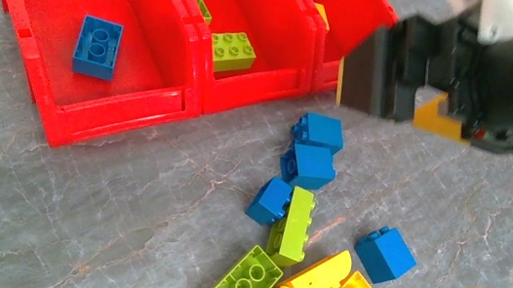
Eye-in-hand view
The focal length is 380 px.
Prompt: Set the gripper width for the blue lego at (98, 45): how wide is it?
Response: 3.4 cm.

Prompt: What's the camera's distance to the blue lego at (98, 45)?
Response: 32.3 cm.

